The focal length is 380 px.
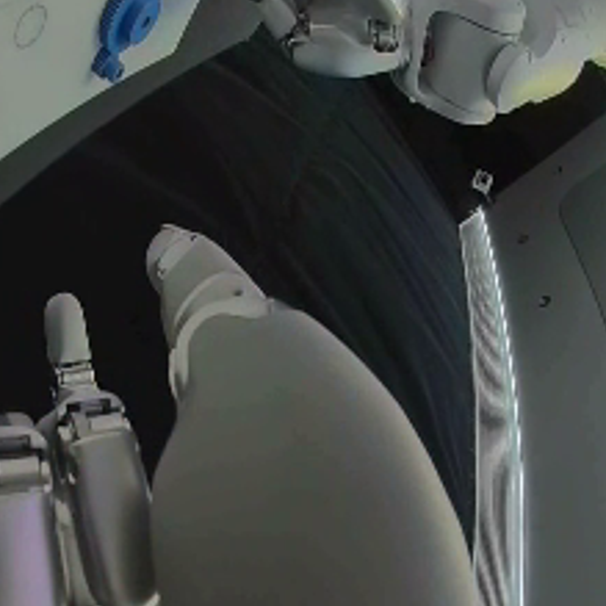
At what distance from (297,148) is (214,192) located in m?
0.54

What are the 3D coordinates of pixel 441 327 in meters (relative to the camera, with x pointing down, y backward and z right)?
(0.080, -1.871, 0.693)

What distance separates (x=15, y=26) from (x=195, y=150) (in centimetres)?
79.4

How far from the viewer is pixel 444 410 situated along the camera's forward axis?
161.2cm

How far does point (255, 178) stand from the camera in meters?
1.08

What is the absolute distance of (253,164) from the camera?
109.2 cm

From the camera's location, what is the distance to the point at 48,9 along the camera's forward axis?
6.30 inches

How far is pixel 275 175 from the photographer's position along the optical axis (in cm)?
116.4

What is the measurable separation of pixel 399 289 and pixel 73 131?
1437 mm

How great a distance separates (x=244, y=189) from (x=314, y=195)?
359 mm

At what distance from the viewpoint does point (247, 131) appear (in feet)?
3.73

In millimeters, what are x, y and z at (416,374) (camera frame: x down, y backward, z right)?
(212, -1491, 456)

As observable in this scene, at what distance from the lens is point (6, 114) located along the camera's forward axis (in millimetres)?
180

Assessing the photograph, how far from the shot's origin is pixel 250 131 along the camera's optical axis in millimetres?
1147

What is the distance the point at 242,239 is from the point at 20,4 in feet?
2.61

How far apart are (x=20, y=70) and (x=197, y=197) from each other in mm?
690

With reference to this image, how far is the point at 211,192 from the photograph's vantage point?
90.0cm

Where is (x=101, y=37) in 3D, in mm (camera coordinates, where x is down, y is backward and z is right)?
(-166, -229, -133)
